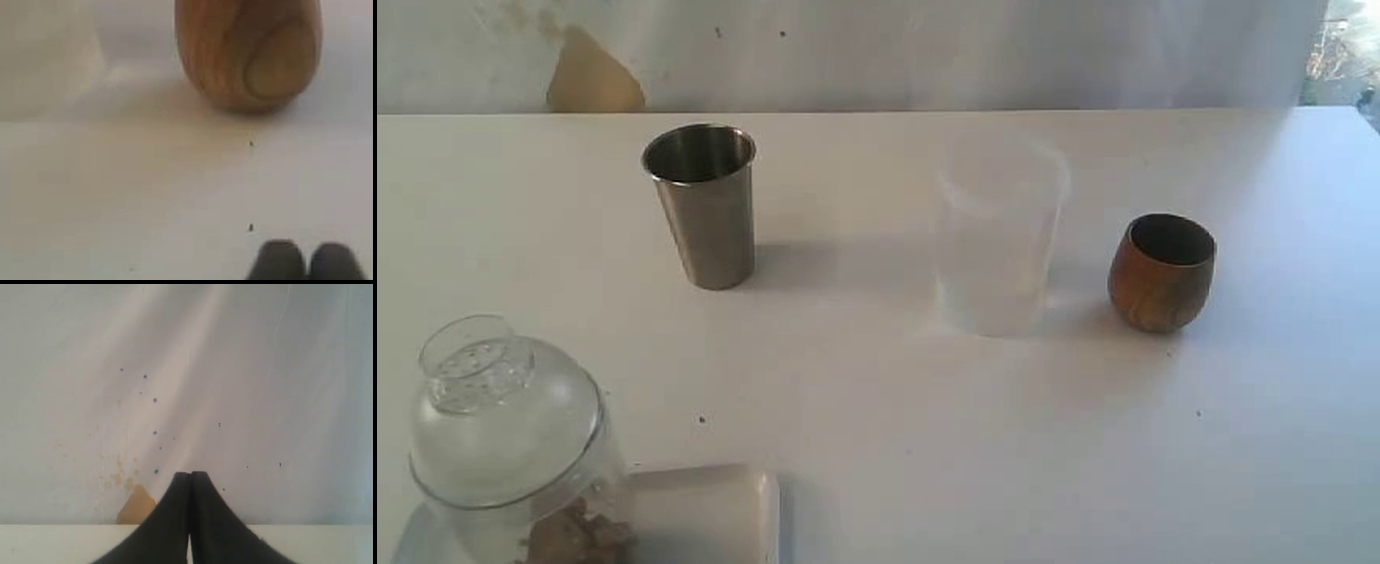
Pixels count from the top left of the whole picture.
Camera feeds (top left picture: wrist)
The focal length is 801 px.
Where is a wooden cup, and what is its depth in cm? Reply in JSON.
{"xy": [246, 18], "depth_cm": 41.2}
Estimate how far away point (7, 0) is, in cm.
42.0
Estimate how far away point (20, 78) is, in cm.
45.0
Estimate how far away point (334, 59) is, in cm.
50.7
